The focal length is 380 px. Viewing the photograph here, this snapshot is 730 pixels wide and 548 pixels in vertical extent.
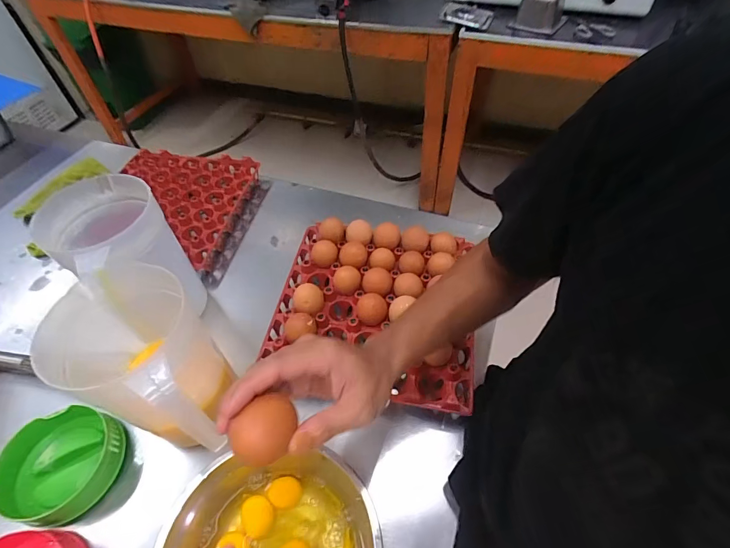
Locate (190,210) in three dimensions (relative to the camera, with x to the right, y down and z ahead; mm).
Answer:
(-320, -117, 705)

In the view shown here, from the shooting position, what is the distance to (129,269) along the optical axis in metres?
0.398

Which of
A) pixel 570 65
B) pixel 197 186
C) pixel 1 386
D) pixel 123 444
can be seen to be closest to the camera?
pixel 123 444

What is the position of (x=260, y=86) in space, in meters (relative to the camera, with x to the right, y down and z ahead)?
(-0.705, -1.264, 2.588)

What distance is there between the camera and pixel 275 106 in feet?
8.408

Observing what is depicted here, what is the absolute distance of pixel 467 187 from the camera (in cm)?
189.2

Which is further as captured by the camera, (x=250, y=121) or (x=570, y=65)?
(x=250, y=121)

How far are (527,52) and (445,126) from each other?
38.9cm

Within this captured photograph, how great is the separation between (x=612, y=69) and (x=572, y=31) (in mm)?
196

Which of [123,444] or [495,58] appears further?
[495,58]

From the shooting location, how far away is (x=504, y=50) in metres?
1.378

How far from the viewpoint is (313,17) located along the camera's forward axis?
1511 millimetres

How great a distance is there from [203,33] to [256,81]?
84.0 centimetres

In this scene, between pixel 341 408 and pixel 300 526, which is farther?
pixel 300 526

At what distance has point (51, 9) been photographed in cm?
192.1

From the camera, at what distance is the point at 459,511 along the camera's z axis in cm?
43.0

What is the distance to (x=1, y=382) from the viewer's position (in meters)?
0.556

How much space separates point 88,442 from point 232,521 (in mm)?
219

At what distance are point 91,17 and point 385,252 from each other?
2147mm

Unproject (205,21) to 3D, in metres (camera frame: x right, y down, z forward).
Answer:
(-0.677, -1.070, 1.624)

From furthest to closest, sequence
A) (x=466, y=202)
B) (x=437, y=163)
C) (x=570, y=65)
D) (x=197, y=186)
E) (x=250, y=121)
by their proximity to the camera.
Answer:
(x=250, y=121) > (x=466, y=202) > (x=437, y=163) > (x=570, y=65) > (x=197, y=186)

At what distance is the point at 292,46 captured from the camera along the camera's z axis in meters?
1.600

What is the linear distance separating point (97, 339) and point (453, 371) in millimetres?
483
